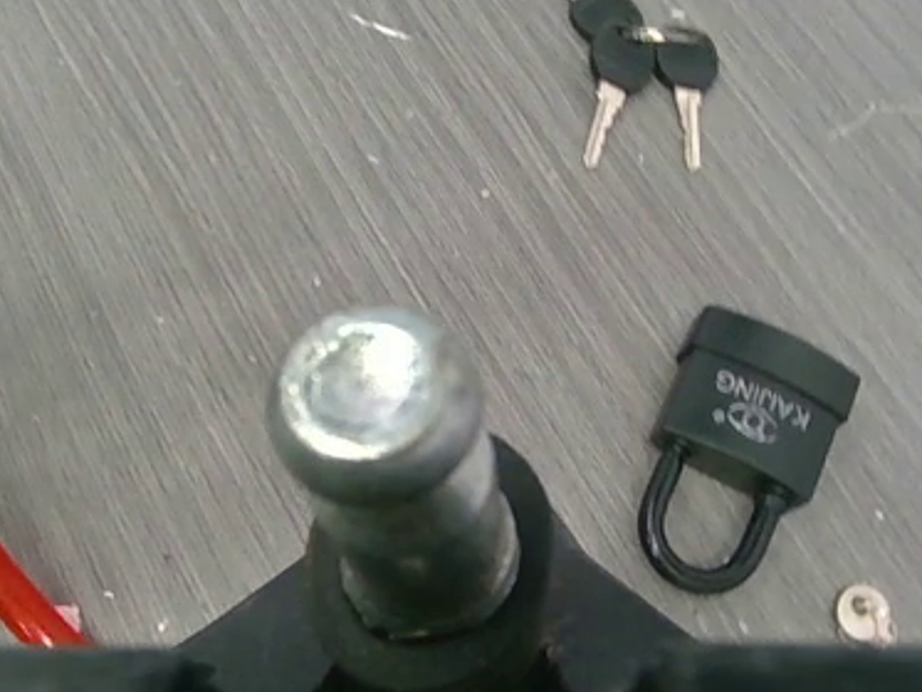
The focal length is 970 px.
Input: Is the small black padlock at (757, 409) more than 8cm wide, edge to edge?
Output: No
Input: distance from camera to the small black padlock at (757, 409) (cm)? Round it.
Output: About 30cm.
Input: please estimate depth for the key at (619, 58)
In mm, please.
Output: 373mm from the camera.
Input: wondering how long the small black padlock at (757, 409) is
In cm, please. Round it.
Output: I'd put the small black padlock at (757, 409) at 9cm.
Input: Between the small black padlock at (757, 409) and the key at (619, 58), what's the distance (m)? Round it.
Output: roughly 0.15m
